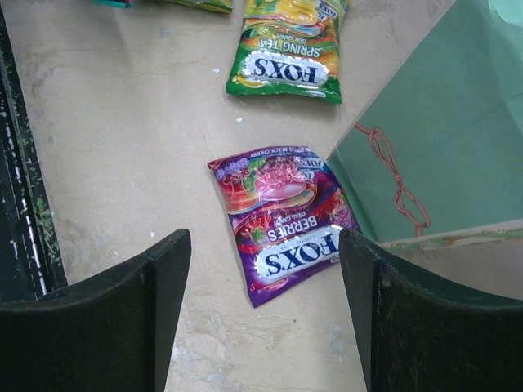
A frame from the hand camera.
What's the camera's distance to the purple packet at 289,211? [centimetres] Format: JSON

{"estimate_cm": 32.8}

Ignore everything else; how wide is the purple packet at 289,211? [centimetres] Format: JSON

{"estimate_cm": 12.3}

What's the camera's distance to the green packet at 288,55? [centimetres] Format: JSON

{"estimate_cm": 37.6}

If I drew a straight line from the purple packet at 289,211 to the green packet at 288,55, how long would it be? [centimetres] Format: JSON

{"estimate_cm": 18.9}

